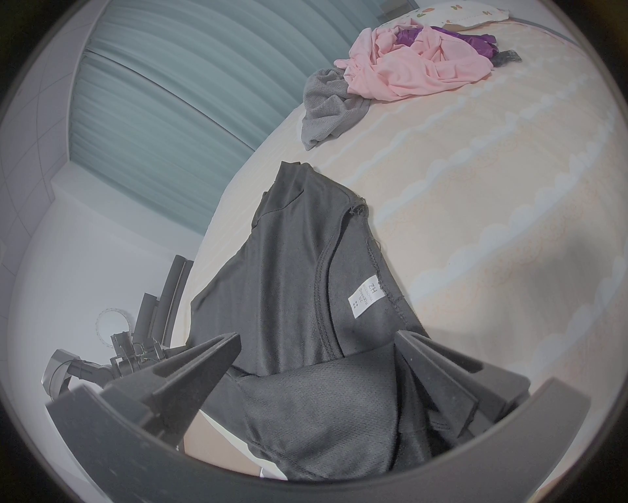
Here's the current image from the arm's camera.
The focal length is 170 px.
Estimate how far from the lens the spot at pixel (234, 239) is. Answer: Roughly 43.4 centimeters.
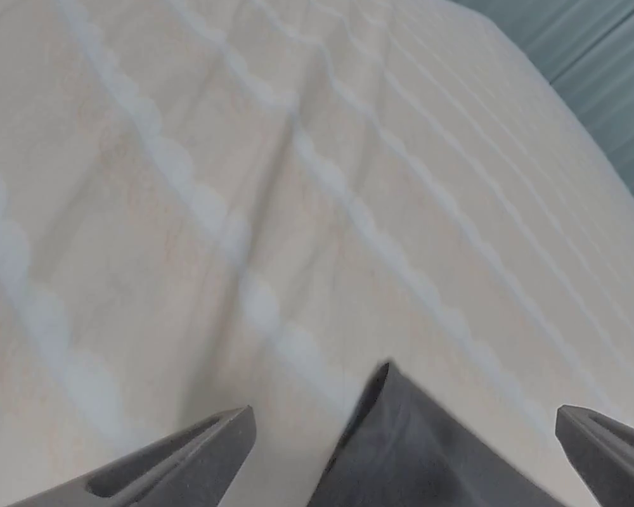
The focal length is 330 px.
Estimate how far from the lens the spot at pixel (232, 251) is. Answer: Roughly 14.2 centimeters.
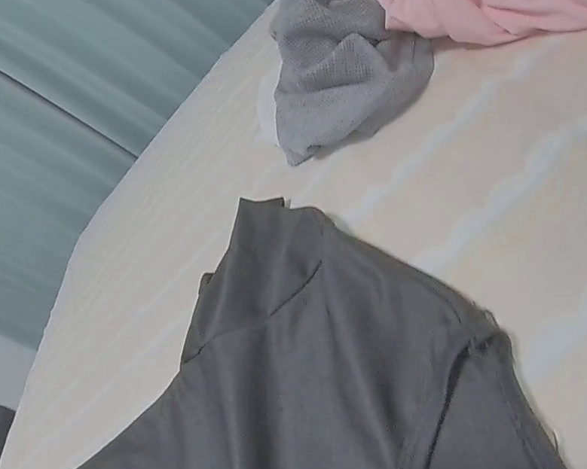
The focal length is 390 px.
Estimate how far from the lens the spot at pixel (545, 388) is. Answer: Roughly 13.7 centimeters.
